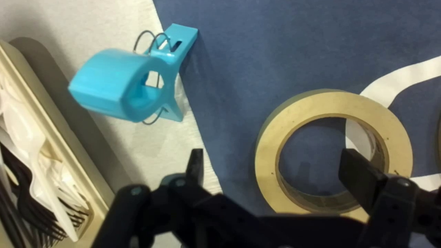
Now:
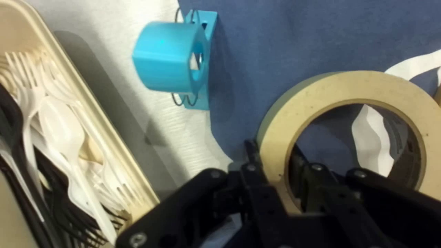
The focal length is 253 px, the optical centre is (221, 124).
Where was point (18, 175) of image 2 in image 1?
out of view
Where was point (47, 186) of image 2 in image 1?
[15, 181]
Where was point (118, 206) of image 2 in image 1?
[77, 202]
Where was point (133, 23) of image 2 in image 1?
[87, 29]
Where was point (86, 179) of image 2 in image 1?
[46, 176]
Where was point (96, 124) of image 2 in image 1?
[41, 127]
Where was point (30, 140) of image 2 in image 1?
out of view
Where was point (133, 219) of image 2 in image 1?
[94, 215]
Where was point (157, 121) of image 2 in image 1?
[114, 123]
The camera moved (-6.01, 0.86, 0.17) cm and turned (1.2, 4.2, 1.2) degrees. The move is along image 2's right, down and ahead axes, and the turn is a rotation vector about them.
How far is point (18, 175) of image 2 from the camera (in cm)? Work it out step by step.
Same point in image 1: out of view, so can't triangulate
Depth by eye ≈ 22.1 cm
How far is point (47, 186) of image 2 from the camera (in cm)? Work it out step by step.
Same point in image 1: (15, 181)
Lens distortion: small
Corrected for the turn = (15, 181) rotated by (-1.2, -4.2, -1.2) degrees = (-18, 195)
Parallax in x = -18 - 47 = -65 px
Pixels from centre = -18 - 221 = -239 px
Depth = (focal length · move right - pixels from centre · move ahead) / parallax = (253 · (-6.01) - (-239) · 0.17) / (-65) = (-1520.53 - (-40.63)) / (-65) = -1479.9 / (-65) = 22.8 cm
